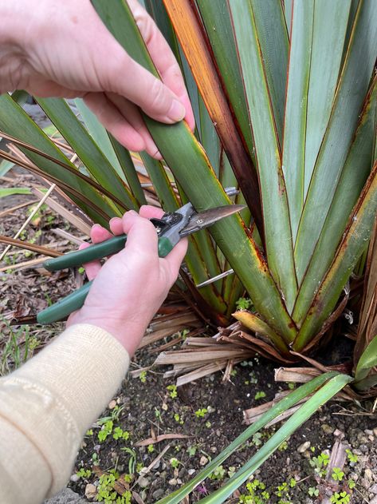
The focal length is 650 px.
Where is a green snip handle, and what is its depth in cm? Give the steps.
Location: (80, 260)
Endpoints: (37, 315), (166, 236)
Size in the image = √((166 - 37)² + (315 - 236)²) = 151 px
Actual size ≈ 12.2 cm
Distance = focal length × actual size / size in the image = 650 × 12.2 / 151 = 52.5 cm
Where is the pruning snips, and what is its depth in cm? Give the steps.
Location: (115, 244)
Endpoints: (37, 315), (234, 192)
Size in the image = √((234 - 37)² + (315 - 192)²) = 232 px
Actual size ≈ 18.2 cm
Distance = focal length × actual size / size in the image = 650 × 18.2 / 232 = 51.0 cm
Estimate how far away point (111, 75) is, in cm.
43.7
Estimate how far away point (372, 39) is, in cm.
47.5
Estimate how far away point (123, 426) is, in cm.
62.1
